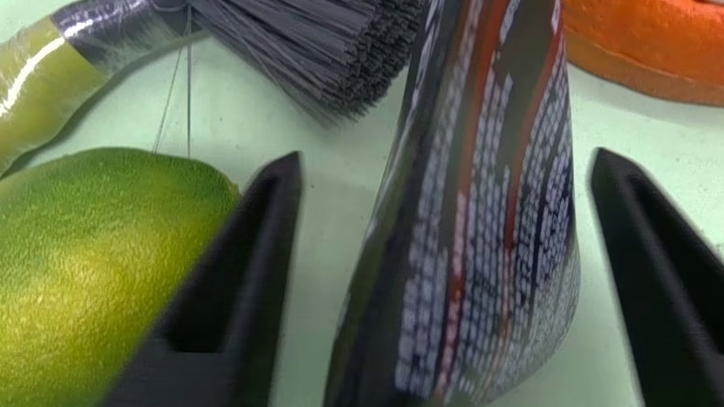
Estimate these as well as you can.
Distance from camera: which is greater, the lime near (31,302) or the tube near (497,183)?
The lime.
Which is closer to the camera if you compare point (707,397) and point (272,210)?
Point (707,397).
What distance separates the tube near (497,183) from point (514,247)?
Roughly 0.4 in.
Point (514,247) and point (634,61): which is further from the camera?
Point (634,61).
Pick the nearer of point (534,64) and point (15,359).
Point (534,64).
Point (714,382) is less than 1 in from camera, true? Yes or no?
No.
